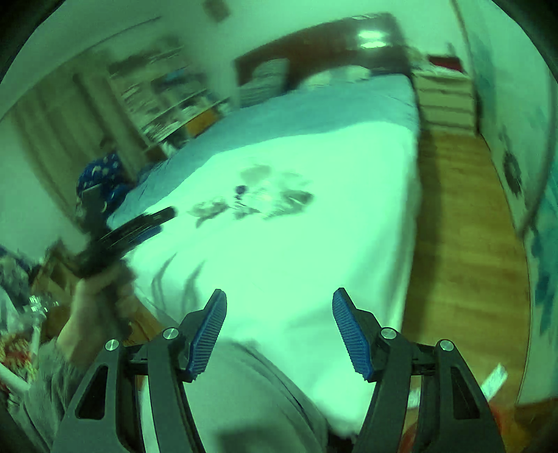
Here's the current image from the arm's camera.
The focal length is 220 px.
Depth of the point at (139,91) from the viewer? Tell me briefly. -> About 167.6 centimeters from the camera.
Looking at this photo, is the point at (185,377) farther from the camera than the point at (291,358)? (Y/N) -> N
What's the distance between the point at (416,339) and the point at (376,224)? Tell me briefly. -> 56.5 centimeters
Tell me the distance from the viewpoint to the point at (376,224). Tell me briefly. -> Somewhere near 32.1 centimeters.
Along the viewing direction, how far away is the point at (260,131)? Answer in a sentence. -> I'd say 99.6 centimeters.
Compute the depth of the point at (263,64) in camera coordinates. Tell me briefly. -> 175.3 centimeters from the camera.
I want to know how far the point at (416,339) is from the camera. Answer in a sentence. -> Its depth is about 57.7 centimeters.
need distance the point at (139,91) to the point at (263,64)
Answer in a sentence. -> My estimate is 151.0 centimeters.
